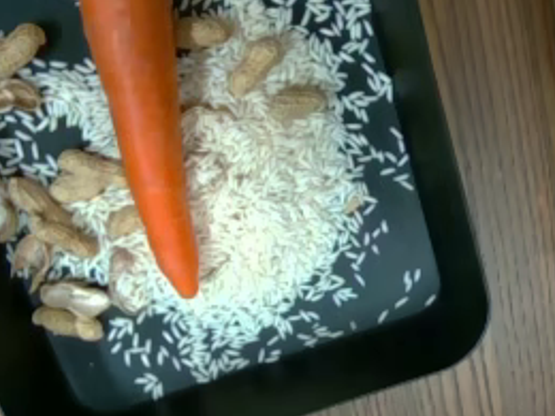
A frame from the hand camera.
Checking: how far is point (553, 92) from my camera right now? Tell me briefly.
Looks like 28.7 cm.

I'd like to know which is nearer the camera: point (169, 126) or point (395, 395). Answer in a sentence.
It looks like point (169, 126) is nearer.

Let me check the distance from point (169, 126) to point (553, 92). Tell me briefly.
About 15.8 cm.

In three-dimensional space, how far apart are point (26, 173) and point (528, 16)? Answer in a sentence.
It's about 21.0 cm.

